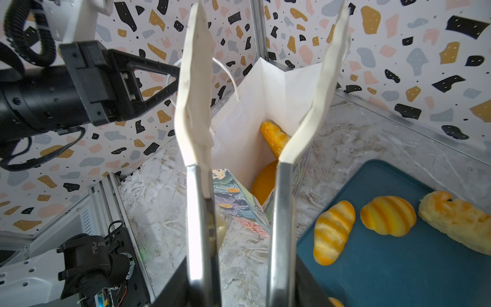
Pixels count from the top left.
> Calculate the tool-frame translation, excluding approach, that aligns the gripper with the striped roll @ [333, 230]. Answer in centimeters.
Right by 17.6cm / down by 18.9cm
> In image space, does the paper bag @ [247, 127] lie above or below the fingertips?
Above
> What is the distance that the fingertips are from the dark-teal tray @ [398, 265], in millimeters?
385mm
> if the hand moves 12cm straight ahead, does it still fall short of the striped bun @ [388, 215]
Yes
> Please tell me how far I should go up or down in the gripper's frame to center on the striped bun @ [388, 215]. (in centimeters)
Down by 15.2cm
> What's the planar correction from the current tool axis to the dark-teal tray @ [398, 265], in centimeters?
Right by 28.3cm / down by 22.3cm
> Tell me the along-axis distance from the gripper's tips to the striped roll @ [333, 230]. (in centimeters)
17.5cm
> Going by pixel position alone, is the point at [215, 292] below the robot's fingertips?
Yes
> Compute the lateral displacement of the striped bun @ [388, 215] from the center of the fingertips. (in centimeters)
Right by 27.0cm
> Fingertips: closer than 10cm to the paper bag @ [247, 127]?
No
